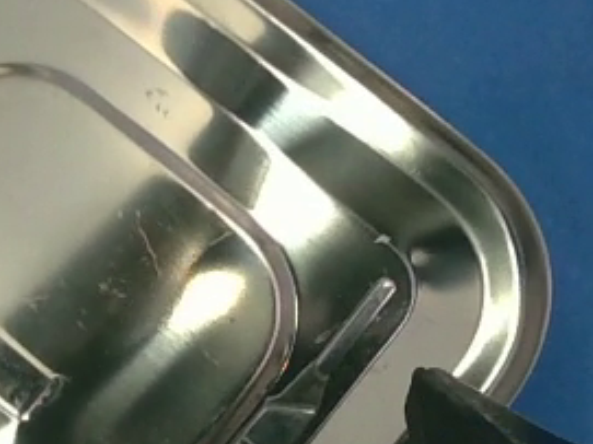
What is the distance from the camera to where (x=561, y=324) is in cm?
17.1

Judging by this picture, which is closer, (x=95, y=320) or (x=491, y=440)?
(x=491, y=440)

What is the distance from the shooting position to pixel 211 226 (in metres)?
0.17

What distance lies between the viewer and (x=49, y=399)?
6.64 inches

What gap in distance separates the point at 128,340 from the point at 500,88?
0.09 m

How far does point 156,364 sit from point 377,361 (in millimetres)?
44

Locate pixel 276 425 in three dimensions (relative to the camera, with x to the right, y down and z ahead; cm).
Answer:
(-0.4, 4.0, 16.9)

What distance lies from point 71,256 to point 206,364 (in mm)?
35

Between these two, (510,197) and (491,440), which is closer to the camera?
(491,440)

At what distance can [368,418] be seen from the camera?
16.9 centimetres

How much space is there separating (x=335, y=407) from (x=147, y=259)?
48 millimetres

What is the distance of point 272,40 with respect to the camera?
0.555 feet

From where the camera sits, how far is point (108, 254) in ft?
0.56

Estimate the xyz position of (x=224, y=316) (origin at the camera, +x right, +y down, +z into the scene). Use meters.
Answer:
(-0.015, 0.019, 0.170)

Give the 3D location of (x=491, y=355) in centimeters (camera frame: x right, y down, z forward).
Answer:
(3.7, 2.6, 16.8)

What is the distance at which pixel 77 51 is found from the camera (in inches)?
6.76

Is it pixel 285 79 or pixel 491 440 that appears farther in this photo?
pixel 285 79

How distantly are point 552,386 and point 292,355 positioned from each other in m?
0.05

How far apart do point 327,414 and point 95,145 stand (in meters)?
0.07

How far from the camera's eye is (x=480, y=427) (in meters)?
0.12

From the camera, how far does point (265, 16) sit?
0.17 m
